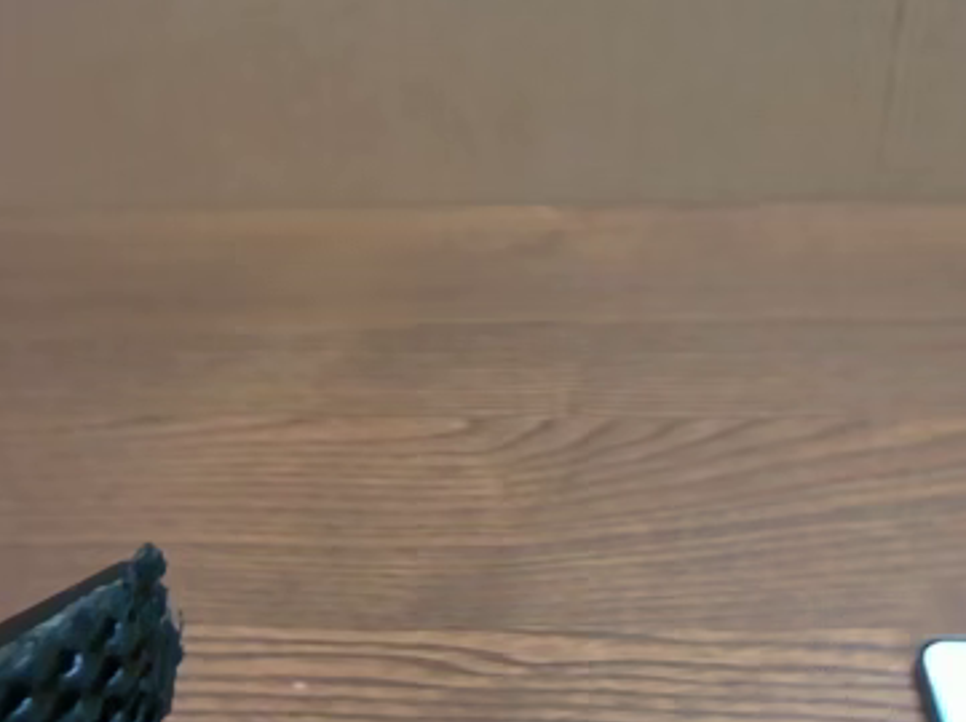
Question: Robot, is the phone @ (948, 685) under 50cm from your finger tips? (yes/no)
Answer: yes

